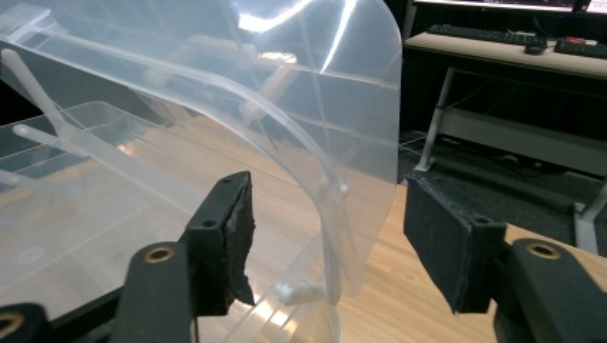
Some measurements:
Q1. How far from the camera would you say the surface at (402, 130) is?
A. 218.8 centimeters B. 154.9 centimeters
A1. A

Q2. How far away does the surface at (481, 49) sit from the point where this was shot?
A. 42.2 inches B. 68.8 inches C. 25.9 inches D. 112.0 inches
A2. A

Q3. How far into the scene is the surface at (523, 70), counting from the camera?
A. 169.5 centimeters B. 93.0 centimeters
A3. B

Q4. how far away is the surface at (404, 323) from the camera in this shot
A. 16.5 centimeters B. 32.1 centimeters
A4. B

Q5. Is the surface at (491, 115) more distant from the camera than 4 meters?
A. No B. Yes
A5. A

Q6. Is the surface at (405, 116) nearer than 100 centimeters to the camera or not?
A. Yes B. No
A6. B

